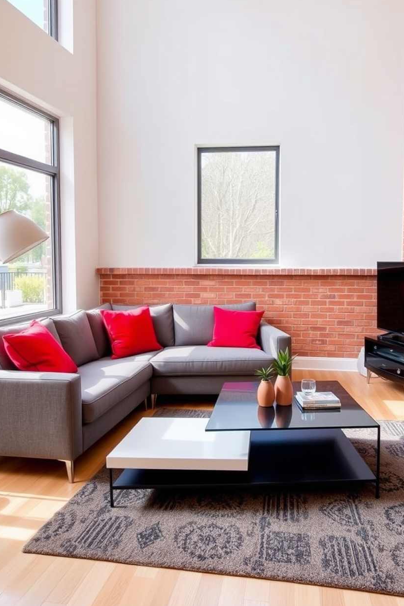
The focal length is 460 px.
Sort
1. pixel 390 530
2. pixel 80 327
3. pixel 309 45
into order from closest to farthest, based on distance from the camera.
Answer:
pixel 390 530 → pixel 80 327 → pixel 309 45

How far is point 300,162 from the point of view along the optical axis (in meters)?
4.80

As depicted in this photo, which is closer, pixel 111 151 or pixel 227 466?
pixel 227 466

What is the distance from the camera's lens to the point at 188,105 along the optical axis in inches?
193

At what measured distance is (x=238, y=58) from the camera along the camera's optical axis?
4.79 m

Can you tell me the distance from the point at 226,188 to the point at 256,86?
3.68ft

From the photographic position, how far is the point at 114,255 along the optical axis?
205 inches

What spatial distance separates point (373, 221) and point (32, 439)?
3.85 m

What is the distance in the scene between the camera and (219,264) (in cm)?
512

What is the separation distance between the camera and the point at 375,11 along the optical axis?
4.54m

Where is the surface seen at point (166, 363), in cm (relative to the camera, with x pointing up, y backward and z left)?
(-51, -386, 30)

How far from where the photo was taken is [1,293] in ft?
12.3

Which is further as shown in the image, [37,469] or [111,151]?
[111,151]

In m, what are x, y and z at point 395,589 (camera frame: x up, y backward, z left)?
(-1.09, -1.76, -0.74)

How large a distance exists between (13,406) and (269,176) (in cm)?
356

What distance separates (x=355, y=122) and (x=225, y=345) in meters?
2.71

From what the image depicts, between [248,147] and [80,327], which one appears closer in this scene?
[80,327]

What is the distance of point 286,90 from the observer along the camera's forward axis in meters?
4.74

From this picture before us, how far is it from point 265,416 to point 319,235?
277 cm

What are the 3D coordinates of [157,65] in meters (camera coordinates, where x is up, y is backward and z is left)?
(2.61, -4.92, 0.48)

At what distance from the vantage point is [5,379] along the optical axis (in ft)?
8.73

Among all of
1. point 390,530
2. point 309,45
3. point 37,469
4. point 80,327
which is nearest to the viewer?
point 390,530

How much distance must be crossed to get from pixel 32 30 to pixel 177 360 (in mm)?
2987
